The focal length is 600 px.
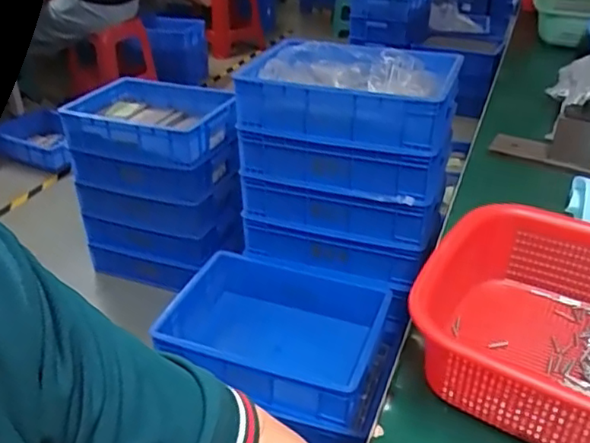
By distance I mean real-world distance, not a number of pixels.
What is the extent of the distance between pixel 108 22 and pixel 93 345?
96.61 inches

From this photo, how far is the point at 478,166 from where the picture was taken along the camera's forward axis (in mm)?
772

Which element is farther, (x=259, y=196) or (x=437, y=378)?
(x=259, y=196)

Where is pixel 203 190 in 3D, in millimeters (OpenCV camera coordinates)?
(-241, -81, 1581)

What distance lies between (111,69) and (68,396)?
255.7 cm

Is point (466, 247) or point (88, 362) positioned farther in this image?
point (466, 247)

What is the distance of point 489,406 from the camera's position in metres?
0.400

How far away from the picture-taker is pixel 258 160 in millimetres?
1228

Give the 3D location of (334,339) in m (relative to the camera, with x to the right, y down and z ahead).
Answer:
(0.084, 0.254, 1.295)

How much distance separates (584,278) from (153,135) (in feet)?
3.843

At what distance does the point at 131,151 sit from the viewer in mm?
1515

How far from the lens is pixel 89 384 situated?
262 mm

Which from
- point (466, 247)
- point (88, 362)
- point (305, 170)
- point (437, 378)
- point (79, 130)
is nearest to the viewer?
point (88, 362)

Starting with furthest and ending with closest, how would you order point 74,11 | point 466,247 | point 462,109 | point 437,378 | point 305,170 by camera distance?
point 462,109, point 74,11, point 305,170, point 466,247, point 437,378

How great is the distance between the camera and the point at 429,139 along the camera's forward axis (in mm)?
1095

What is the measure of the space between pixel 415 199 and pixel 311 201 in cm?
21.7

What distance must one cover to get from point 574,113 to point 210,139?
1.024 m

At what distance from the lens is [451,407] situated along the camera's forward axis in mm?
426

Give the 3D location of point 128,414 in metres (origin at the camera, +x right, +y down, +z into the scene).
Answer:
(-0.076, 0.088, 0.275)

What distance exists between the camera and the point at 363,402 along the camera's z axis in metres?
1.160

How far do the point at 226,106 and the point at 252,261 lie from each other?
47.6cm

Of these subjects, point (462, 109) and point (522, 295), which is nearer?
point (522, 295)

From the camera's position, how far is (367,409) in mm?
1161
